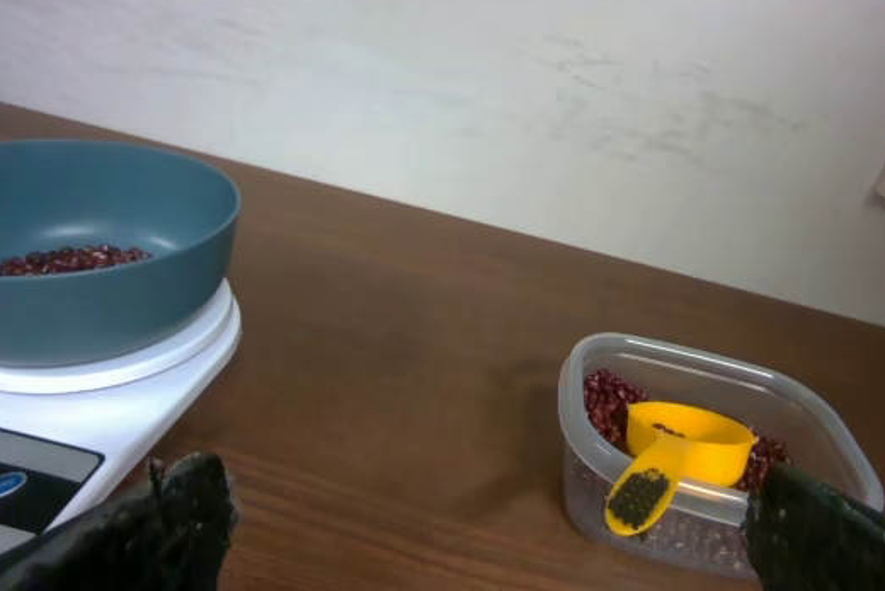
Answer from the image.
> Distance from the end of the fingers to the yellow scoop, please.
approx. 20.3 cm
> Is the bowl at x=53, y=193 on the left or right of the gripper as seen in the photo?
left
> how much further does the gripper need to advance to be level with the bowl at x=53, y=193
approx. 25.7 cm
